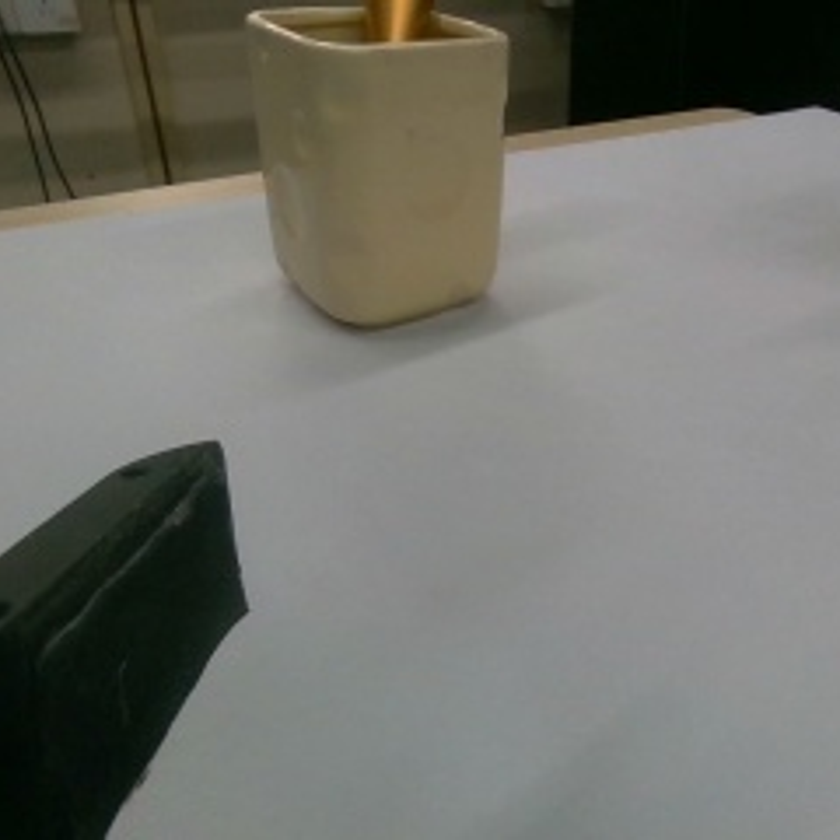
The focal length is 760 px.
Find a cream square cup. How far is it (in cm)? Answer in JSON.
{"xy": [383, 159], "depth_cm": 27.1}
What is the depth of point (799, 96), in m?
1.29
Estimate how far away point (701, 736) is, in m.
0.17
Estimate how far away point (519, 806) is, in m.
0.16
